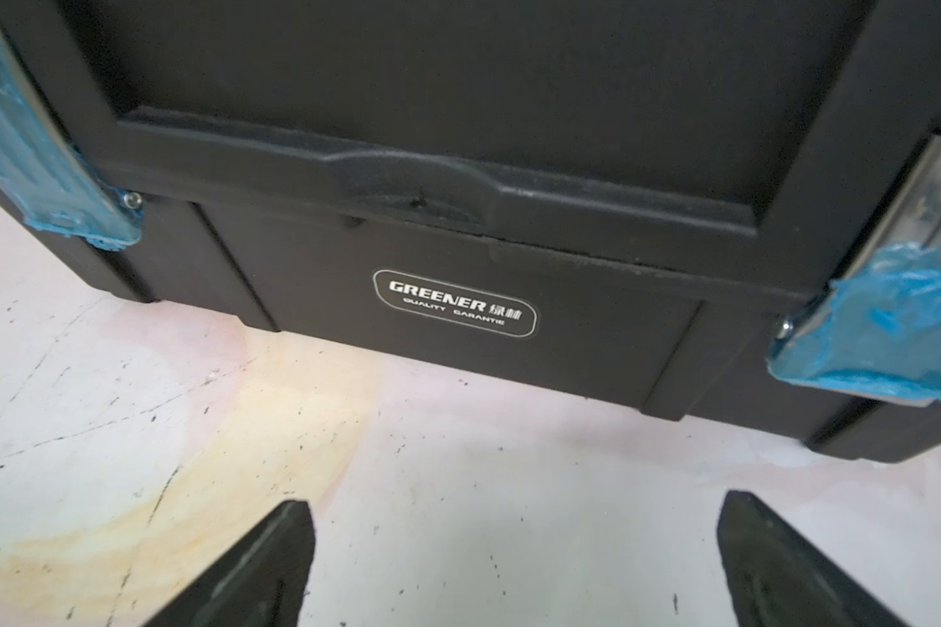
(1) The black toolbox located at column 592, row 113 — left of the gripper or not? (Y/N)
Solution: N
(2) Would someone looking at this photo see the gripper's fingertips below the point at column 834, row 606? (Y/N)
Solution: N
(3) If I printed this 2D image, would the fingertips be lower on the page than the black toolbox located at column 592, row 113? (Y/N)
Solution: Y
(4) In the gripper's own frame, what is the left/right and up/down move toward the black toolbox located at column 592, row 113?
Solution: 2 cm right / 7 cm up
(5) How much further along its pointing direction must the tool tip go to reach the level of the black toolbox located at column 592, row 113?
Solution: About 4 cm
